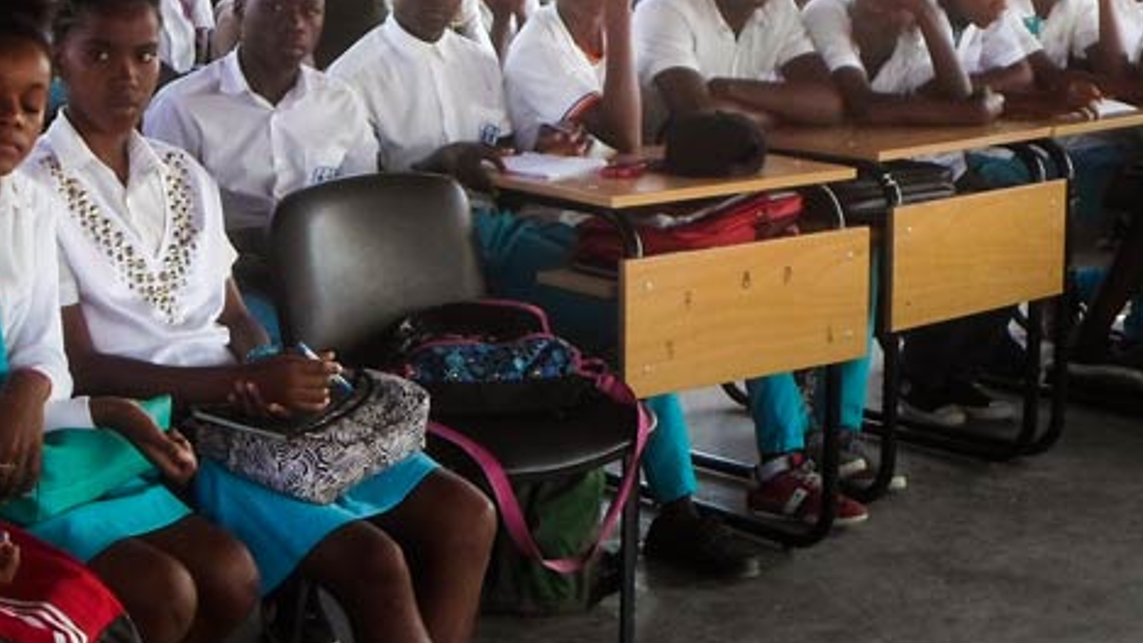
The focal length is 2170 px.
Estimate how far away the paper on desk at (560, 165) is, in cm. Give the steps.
Opposite edges: (502, 166), (605, 166)
Real size: about 21.6 cm
Size in the image = 605 - 502 = 103 px
Depth = focal length * real size / size in the image = 2170 * 21.6 / 103 = 455.1 cm
